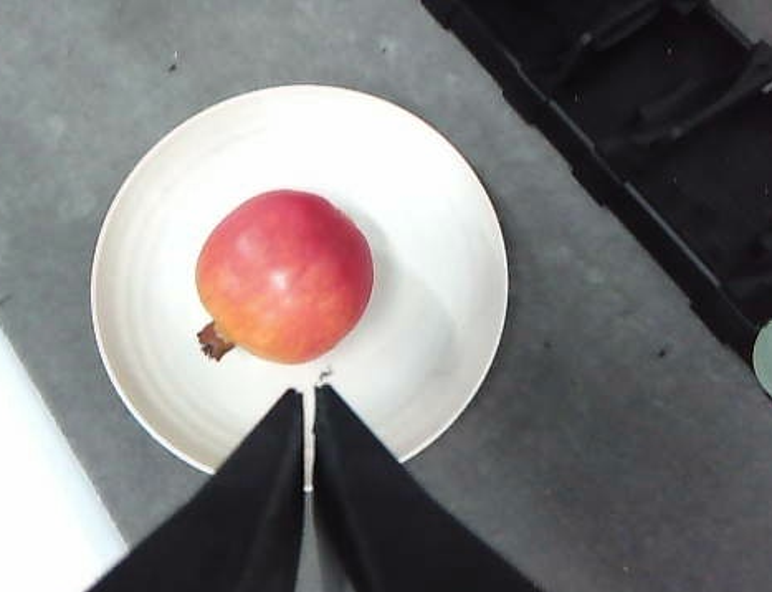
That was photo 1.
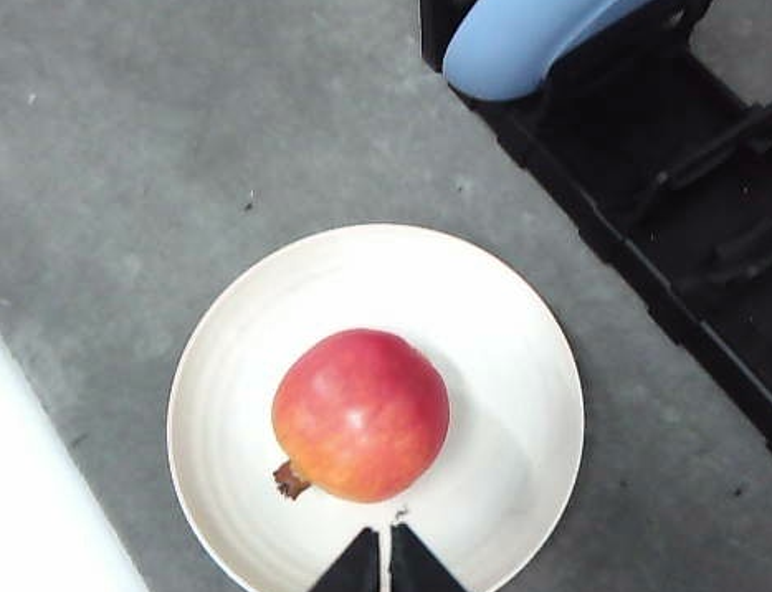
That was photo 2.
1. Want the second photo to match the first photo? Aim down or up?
down
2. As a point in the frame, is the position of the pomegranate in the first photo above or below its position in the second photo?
above
